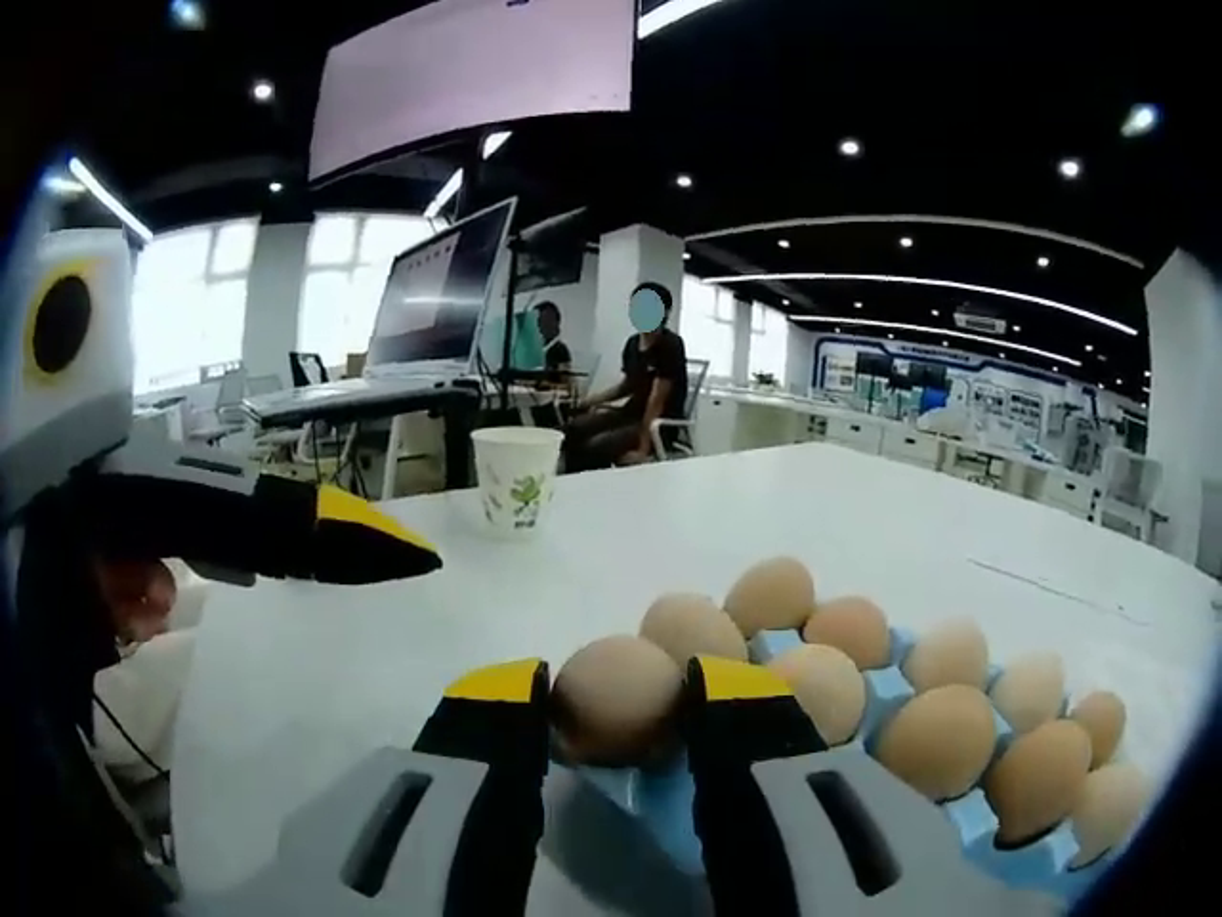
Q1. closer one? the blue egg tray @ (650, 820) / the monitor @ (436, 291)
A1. The blue egg tray

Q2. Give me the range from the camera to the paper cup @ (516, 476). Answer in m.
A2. About 0.288 m

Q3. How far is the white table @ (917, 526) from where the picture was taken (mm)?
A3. About 388 mm

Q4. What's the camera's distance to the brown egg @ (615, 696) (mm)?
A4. About 98 mm

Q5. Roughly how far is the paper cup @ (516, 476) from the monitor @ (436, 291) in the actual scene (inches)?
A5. About 14.8 in

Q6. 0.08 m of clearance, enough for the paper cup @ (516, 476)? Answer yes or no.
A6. Yes

